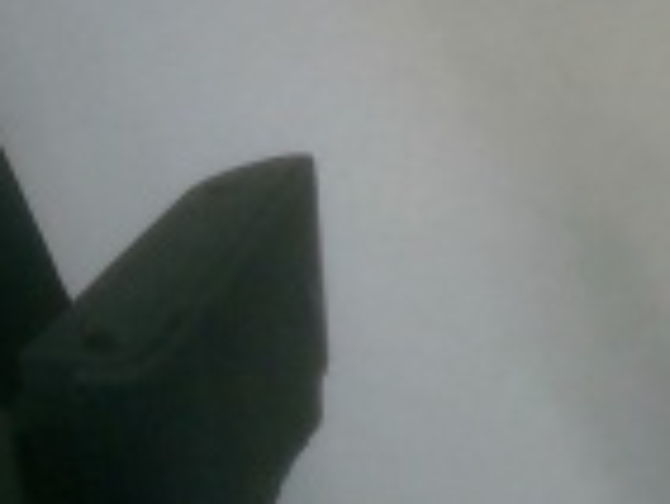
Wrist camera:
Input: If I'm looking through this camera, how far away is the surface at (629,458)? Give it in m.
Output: 0.165 m
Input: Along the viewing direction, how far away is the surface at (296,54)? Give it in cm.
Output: 18.9 cm
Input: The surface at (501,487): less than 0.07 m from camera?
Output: no
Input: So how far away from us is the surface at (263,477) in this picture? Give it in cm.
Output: 9.3 cm
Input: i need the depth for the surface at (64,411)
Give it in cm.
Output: 7.2 cm
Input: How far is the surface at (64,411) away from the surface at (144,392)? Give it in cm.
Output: 0.5 cm
